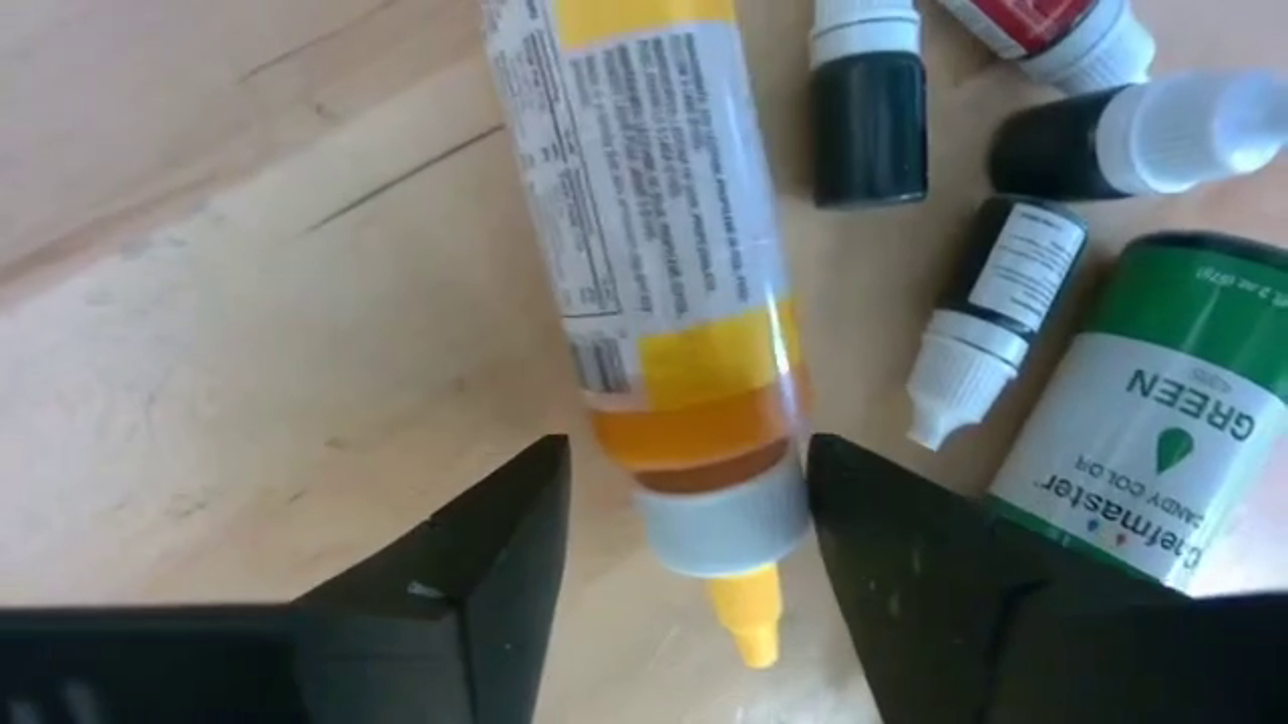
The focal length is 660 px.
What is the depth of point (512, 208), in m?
0.109
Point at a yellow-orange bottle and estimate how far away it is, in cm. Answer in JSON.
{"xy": [624, 83], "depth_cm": 7.9}
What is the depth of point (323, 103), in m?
0.101
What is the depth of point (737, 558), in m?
0.101
